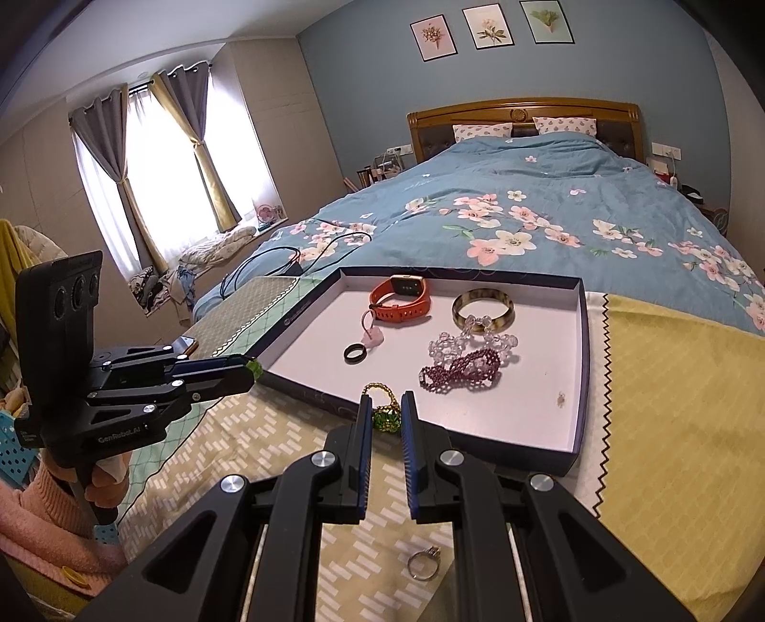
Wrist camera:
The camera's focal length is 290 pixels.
width of the orange watch at (399, 283) = 0.070 m.
depth of the orange watch at (399, 283) = 0.336 m.
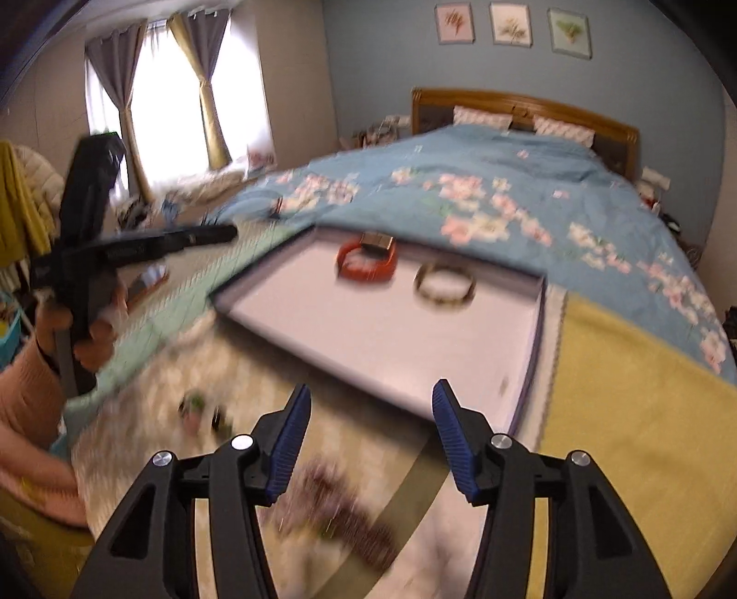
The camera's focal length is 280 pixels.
width of the red smartwatch at (377, 246) = 0.070 m.
depth of the red smartwatch at (377, 246) = 0.317 m.
